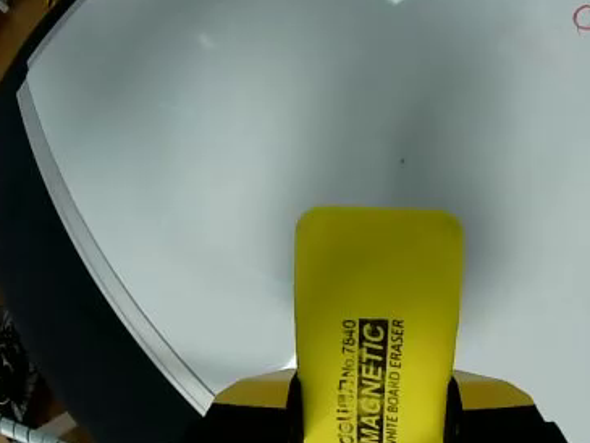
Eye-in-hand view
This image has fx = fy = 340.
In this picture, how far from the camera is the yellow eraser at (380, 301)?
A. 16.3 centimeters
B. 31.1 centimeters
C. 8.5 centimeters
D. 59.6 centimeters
C
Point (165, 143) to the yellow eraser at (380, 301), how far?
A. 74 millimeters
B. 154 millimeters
B
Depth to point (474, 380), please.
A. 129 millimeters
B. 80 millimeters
B
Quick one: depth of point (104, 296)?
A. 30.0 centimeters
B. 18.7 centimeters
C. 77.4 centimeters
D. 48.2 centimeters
B
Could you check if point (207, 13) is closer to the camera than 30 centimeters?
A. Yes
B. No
A
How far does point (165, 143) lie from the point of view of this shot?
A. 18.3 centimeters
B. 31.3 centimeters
A
